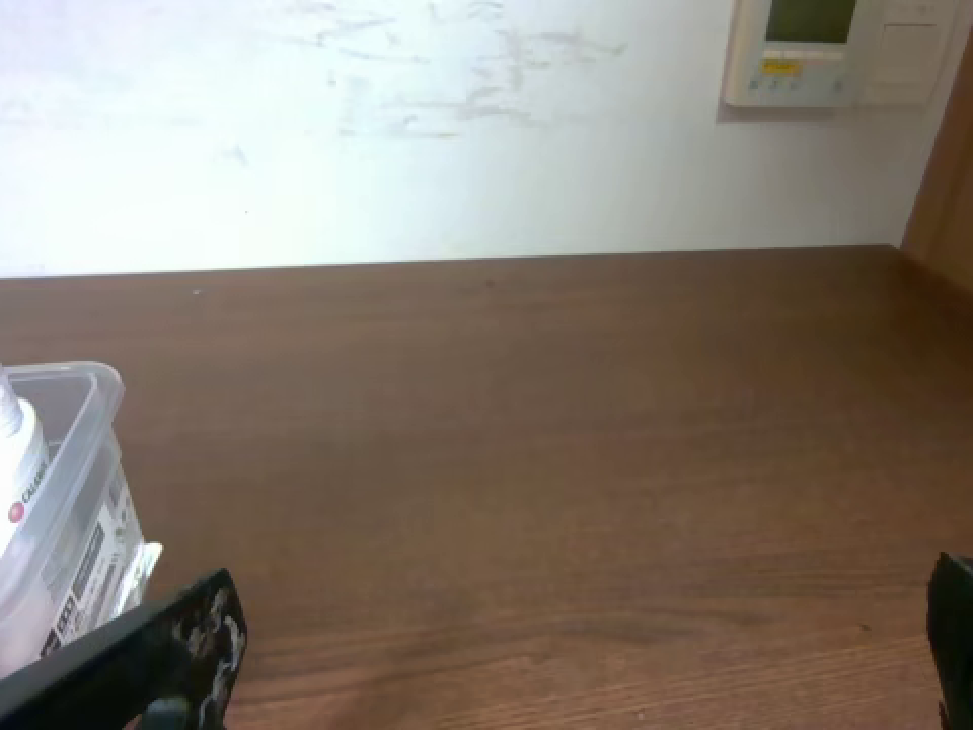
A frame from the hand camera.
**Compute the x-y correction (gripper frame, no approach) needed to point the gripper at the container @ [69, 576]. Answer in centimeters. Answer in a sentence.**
The gripper should go 15.9 cm to the left and 8.0 cm down.

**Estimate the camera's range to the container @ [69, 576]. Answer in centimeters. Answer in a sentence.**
The range from the camera to the container @ [69, 576] is 21.2 cm.

